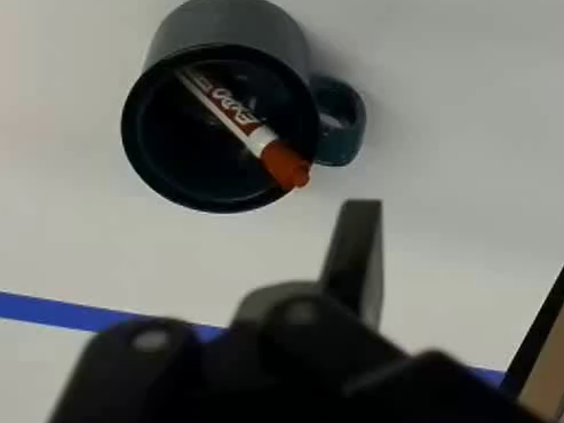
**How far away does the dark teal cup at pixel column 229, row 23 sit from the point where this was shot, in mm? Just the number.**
460

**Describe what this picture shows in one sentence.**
A black gripper is in front of a white surface with a blue stripe, where a dark teal mug holds a red Expo marker.

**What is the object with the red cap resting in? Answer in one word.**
Mug

